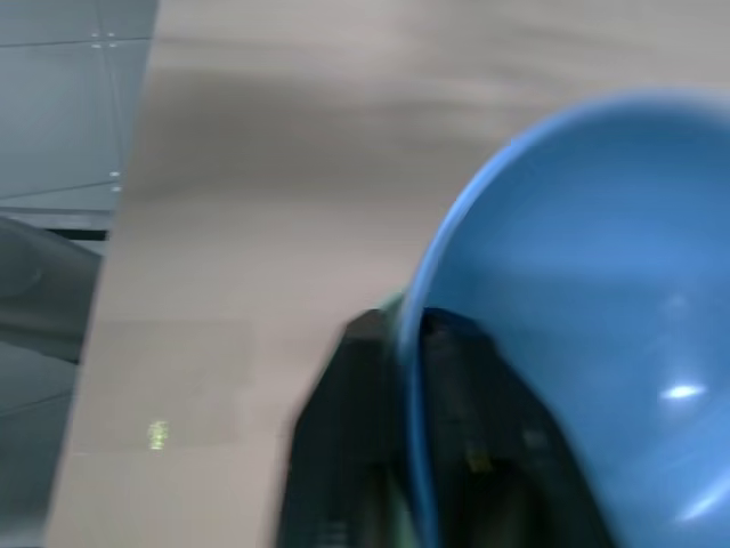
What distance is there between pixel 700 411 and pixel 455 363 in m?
0.11

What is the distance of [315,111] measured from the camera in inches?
11.22

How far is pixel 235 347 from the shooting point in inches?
8.47

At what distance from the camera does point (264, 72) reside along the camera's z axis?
291 mm

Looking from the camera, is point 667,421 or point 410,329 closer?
point 410,329

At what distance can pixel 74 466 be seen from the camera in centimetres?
18.6

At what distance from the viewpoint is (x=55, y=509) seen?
0.18 meters

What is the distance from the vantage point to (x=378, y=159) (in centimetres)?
27.7

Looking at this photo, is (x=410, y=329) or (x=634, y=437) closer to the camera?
(x=410, y=329)

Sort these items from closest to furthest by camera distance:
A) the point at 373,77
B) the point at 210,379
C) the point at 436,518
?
the point at 436,518 → the point at 210,379 → the point at 373,77

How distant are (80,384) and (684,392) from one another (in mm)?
231

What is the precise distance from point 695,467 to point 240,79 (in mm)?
295

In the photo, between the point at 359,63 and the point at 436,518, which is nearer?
the point at 436,518

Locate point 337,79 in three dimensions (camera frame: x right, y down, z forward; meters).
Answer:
(-0.013, -0.129, 0.299)

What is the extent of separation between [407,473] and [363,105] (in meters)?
0.27

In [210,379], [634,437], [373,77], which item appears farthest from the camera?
[373,77]

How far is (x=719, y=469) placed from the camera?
12.7 cm

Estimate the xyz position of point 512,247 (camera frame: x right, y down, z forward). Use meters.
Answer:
(0.037, -0.006, 0.107)

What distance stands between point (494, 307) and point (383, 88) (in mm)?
233

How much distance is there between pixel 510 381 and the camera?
0.220ft

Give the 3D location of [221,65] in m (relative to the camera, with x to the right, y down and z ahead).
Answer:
(-0.087, -0.133, 0.287)

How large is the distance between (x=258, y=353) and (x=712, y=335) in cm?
17.4

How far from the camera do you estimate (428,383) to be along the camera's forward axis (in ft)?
0.23
